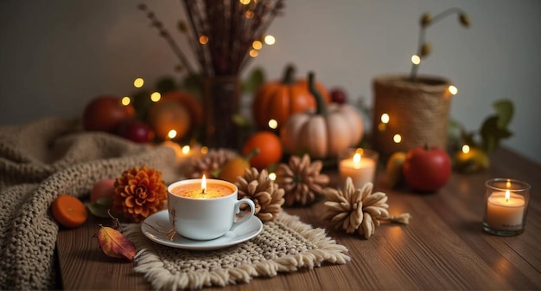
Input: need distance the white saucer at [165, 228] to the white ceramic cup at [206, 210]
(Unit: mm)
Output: 87 mm
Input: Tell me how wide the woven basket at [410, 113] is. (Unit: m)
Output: 0.155 m
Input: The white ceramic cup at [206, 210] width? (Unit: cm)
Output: 7.5 cm
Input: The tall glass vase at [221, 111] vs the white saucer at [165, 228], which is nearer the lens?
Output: the white saucer
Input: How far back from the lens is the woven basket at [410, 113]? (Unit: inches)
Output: 57.2 in
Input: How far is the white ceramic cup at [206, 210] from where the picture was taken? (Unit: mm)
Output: 1072 mm
